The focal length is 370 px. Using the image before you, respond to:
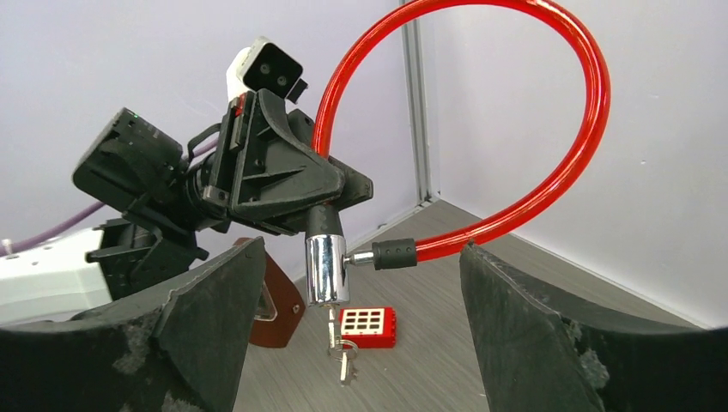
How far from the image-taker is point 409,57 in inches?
33.16

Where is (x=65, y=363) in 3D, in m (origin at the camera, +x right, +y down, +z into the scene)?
(-0.043, 0.022, 0.053)

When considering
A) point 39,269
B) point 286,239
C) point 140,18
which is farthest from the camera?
point 286,239

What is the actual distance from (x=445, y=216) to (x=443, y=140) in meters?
0.188

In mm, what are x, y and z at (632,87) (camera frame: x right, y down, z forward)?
(389, -175, 537)

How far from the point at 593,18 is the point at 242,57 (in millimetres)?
517

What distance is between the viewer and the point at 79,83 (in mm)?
533

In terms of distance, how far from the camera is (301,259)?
2.912 ft

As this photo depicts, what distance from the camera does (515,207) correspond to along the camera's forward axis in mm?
213

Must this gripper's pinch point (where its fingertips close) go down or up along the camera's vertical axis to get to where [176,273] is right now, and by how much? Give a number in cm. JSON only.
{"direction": "down", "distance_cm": 4.1}

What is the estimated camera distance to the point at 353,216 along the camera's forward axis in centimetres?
94.0

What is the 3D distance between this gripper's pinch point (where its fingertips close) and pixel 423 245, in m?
0.075

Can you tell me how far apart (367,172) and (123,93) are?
52.1 centimetres

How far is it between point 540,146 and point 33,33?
808 mm

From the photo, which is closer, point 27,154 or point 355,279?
point 27,154

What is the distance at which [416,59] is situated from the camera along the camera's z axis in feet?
2.768

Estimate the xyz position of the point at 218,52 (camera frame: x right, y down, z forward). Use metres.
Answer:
(-0.250, -0.261, 0.624)

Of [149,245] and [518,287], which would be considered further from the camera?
[149,245]

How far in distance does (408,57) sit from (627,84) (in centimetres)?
44.9

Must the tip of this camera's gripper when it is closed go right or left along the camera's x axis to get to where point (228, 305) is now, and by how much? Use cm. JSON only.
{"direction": "left", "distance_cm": 3.9}

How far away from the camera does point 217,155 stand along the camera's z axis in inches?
10.57

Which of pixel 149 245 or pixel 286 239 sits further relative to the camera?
pixel 286 239

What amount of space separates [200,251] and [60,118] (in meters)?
0.394

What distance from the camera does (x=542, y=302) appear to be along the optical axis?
85mm

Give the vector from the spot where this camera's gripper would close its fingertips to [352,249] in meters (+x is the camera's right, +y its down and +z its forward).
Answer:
(-0.030, 0.084, 0.744)

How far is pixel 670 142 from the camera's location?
528mm

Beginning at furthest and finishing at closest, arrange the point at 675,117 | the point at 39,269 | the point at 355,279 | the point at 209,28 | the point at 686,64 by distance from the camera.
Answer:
the point at 355,279
the point at 209,28
the point at 675,117
the point at 686,64
the point at 39,269
